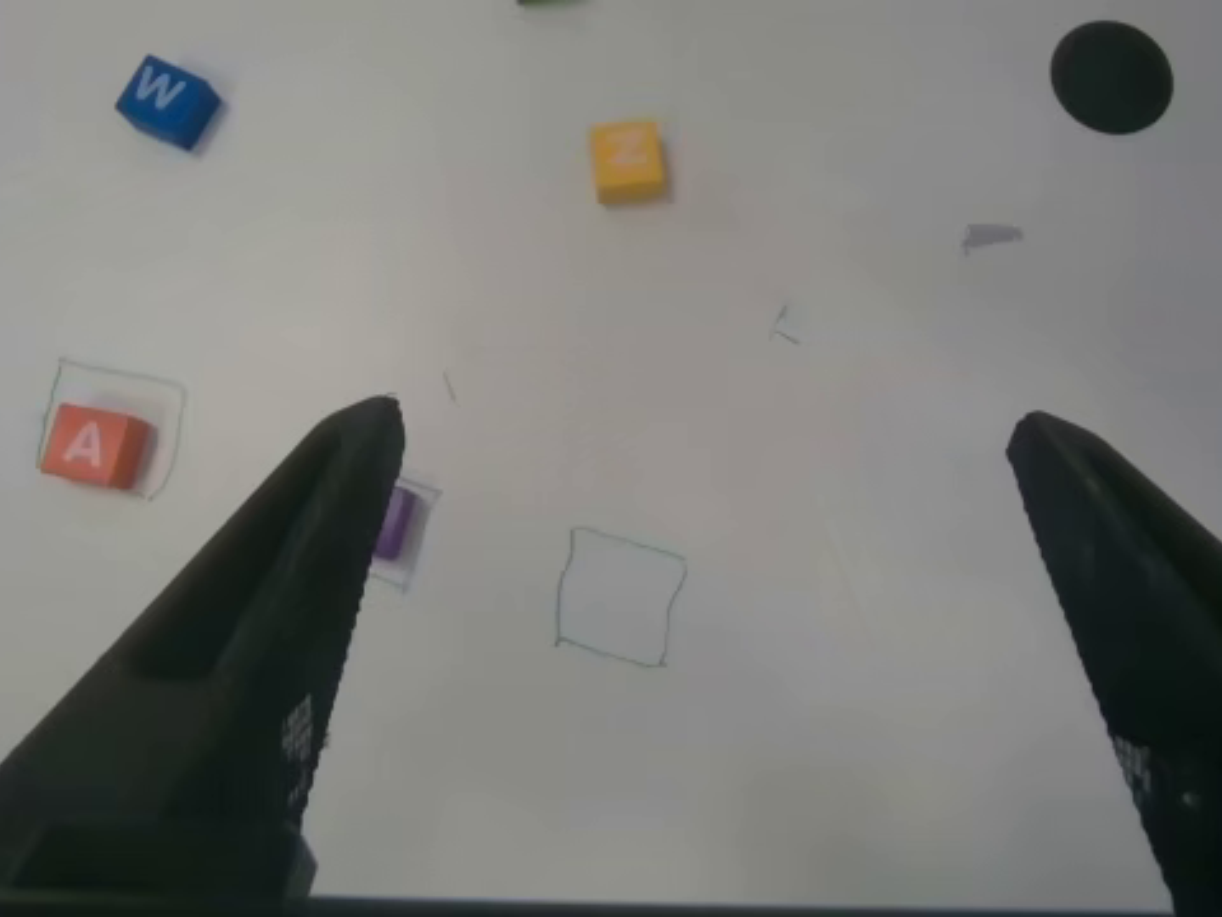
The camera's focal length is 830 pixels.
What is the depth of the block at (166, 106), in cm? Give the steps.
True span ≈ 3.0 cm
Edge pixels: (153, 133), (184, 71)
Span in pixels = √((184 - 153)² + (133 - 71)²) = 69 px
Depth = focal length × true span / span in pixels = 830 × 3.0 / 69 = 36.1 cm
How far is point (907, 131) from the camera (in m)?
0.38
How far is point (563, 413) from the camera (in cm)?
35.6
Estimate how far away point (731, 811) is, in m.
0.33
